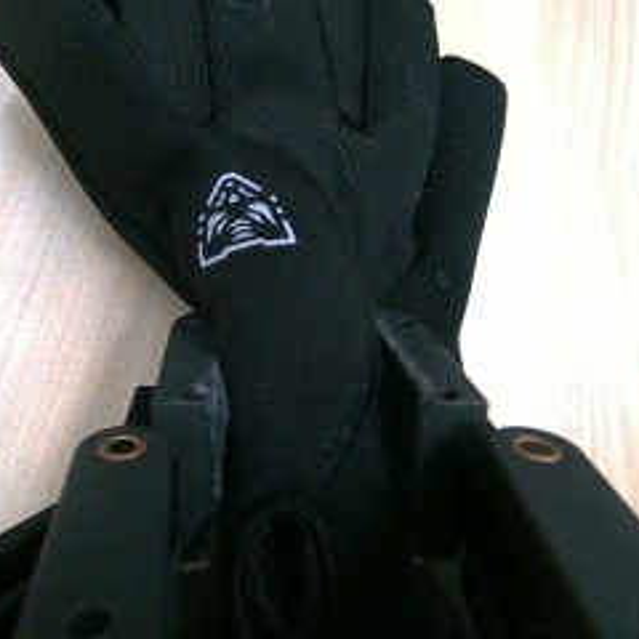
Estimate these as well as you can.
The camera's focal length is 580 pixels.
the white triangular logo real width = 0.013 meters
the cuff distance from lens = 0.084 meters
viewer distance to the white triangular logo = 0.090 meters
